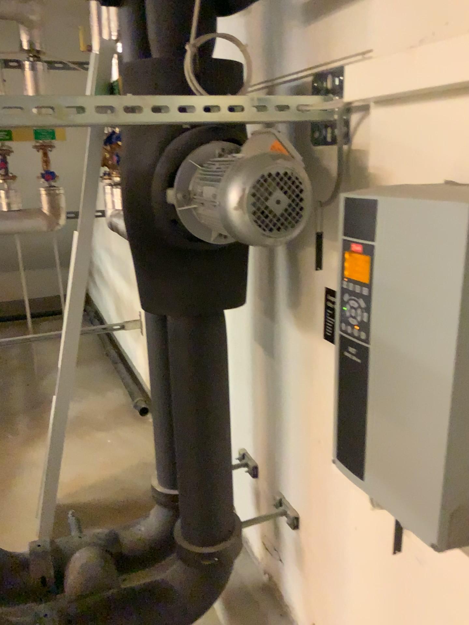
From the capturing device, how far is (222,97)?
1.01 meters

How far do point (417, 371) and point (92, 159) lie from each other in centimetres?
151

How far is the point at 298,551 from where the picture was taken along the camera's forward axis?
1569 mm

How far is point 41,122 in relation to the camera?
3.03ft

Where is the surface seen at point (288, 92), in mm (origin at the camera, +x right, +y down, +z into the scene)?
(127, -495, 1203)

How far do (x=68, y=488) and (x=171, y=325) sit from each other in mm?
1660

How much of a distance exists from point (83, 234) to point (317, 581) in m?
1.46

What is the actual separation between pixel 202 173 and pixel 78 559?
1.24 m

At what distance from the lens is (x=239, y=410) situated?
1.86 m

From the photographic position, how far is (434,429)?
0.59 meters

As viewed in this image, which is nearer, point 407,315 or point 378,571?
point 407,315

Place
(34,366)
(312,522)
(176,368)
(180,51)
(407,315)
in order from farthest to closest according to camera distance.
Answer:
(34,366)
(312,522)
(176,368)
(180,51)
(407,315)

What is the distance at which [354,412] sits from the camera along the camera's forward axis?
0.74 m

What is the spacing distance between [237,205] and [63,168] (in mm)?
3443

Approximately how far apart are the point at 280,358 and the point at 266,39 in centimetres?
85

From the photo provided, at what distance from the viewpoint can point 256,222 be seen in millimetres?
842

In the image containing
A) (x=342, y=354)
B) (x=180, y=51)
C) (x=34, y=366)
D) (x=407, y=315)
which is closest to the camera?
(x=407, y=315)

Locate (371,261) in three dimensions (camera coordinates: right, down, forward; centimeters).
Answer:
(17, -5, 64)

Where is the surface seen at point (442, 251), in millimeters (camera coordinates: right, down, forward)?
(223, -58, 553)

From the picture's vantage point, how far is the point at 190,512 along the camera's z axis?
1.40 meters

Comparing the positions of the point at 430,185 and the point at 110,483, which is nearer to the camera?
the point at 430,185

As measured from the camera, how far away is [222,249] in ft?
3.78

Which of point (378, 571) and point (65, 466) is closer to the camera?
point (378, 571)
